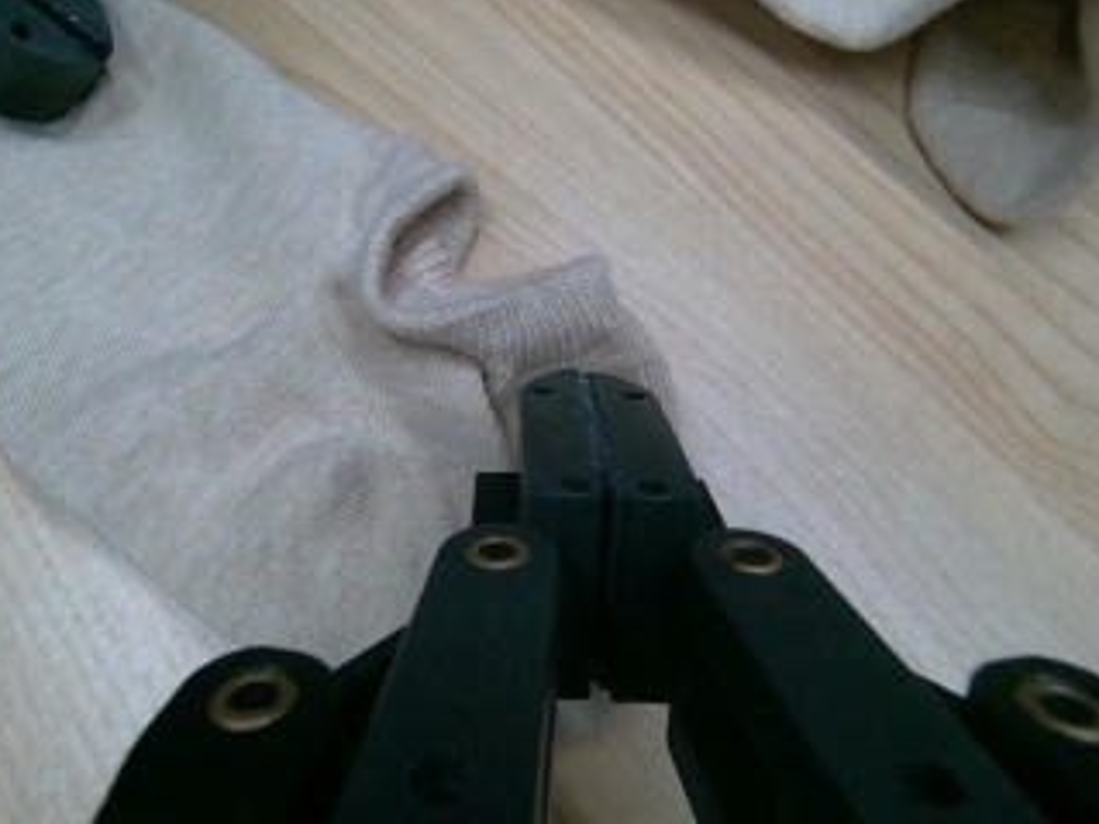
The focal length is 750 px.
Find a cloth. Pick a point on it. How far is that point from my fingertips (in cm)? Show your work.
Where the fingertips would meet: at (578, 453), depth ~ 11.2 cm
Cloth: at (163, 267), depth ~ 11.7 cm
Ahead = object depth - fingertip depth = 11.7 - 11.2 = 0.5 cm
Right of the fingertips ~ -6.5 cm
Down from the fingertips ~ -2.9 cm
Straight-line distance = sqrt(ahead**2 + right**2 + down**2) = sqrt(0.5**2 + (-6.5)**2 + (-2.9)**2) = 7.1 cm
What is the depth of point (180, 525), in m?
0.098
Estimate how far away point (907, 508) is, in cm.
11.1
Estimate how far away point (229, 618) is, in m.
0.094
